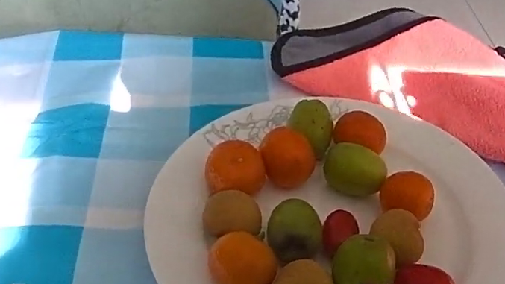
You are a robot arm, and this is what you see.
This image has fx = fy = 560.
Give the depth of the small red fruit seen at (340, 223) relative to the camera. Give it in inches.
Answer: About 10.5 inches from the camera.
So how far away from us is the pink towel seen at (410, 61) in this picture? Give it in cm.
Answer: Close to 37.7 centimeters.
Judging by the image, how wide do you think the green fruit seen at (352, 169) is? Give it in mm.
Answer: Looks like 34 millimeters.
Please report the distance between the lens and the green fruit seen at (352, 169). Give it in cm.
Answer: It's 29.1 centimeters away.
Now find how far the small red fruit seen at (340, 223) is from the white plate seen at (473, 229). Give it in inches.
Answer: Approximately 3.1 inches.
